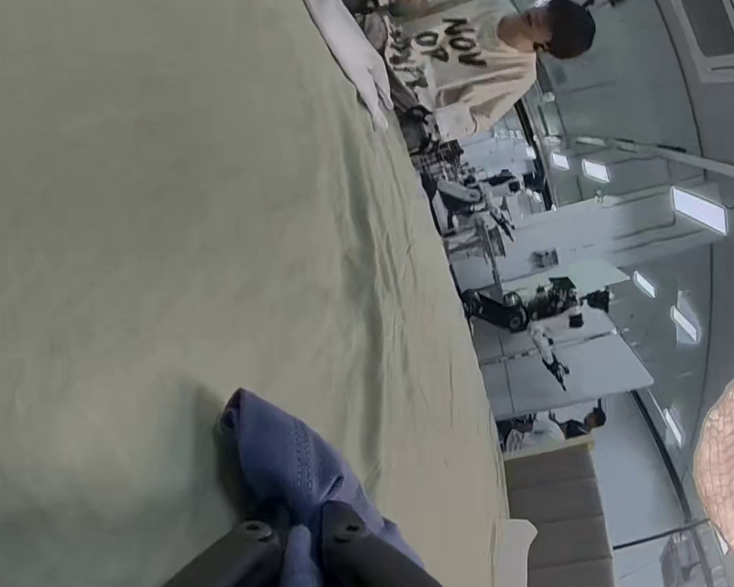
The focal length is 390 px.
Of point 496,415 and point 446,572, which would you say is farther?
point 496,415

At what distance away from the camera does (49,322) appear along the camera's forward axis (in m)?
0.06

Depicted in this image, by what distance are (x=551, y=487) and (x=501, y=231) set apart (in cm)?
359.7

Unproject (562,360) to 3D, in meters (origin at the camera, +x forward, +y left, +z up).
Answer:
(3.328, -1.840, -0.570)

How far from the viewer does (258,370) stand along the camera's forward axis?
127 mm

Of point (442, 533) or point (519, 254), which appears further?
point (519, 254)

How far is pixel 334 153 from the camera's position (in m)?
0.29

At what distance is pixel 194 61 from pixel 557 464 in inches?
60.66

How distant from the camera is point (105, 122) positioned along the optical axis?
88mm

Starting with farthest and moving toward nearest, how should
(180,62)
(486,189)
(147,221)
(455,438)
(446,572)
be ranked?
(486,189) > (455,438) > (446,572) > (180,62) > (147,221)

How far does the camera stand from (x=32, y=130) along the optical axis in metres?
0.06

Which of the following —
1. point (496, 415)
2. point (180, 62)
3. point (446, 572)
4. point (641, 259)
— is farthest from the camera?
point (641, 259)

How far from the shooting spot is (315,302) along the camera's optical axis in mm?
185

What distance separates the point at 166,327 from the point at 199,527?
54 millimetres

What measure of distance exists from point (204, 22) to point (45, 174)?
0.15 meters

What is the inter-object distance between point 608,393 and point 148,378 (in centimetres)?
332.8

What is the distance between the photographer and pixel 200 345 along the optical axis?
10.4 centimetres

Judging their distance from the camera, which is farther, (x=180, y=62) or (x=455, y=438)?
(x=455, y=438)

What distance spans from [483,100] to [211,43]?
133.5 centimetres

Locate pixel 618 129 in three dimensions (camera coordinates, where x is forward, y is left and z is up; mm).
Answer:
(6184, -4913, 3226)

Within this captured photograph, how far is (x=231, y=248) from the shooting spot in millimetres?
133

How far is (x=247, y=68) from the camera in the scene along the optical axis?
0.627 ft

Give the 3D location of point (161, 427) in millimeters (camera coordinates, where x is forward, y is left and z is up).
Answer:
(81, 50, -32)
